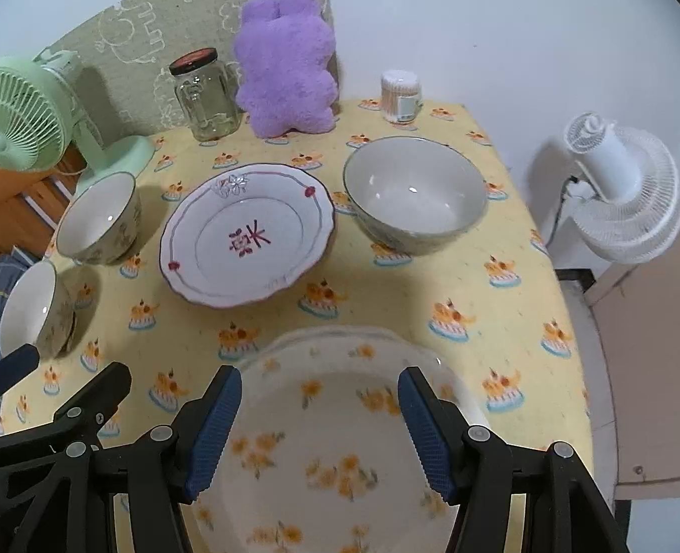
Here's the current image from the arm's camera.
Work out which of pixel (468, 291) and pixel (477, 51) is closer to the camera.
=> It looks like pixel (468, 291) is nearer.
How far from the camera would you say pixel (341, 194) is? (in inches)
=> 13 in, roughly.
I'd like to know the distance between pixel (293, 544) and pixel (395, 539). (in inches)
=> Looks like 3 in.
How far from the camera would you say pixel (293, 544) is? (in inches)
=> 6 in, roughly.
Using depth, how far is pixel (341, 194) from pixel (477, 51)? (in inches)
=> Straight line: 14 in.
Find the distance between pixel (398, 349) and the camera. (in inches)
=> About 8 in from the camera.
